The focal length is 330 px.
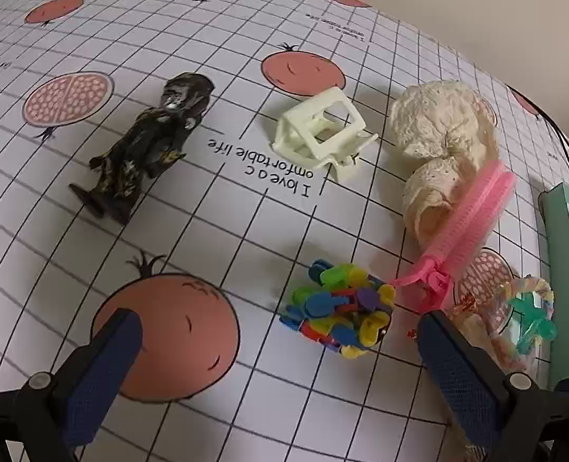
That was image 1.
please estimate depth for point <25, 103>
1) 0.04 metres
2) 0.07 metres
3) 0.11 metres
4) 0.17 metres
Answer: 4
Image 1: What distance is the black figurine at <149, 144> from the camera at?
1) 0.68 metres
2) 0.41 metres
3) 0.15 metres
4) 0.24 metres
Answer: 3
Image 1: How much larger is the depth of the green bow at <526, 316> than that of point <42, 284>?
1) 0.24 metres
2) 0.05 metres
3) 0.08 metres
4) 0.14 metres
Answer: 2
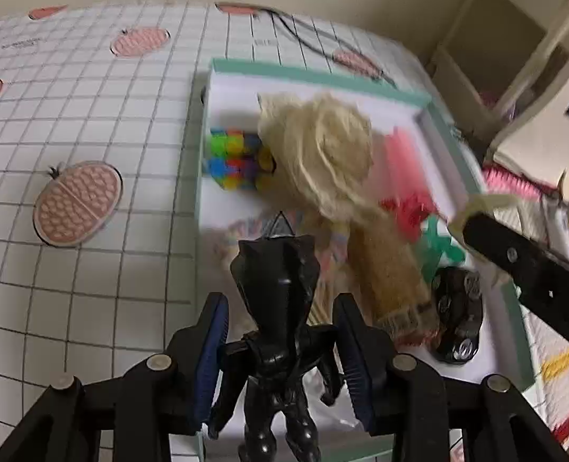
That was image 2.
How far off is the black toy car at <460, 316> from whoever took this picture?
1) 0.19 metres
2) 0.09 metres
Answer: 1
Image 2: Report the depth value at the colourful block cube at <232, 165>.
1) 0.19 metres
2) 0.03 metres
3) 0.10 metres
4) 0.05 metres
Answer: 1
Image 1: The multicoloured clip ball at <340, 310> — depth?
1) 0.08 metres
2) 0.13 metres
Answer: 2
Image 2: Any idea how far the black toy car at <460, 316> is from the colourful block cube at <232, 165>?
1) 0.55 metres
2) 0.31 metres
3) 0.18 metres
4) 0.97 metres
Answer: 3
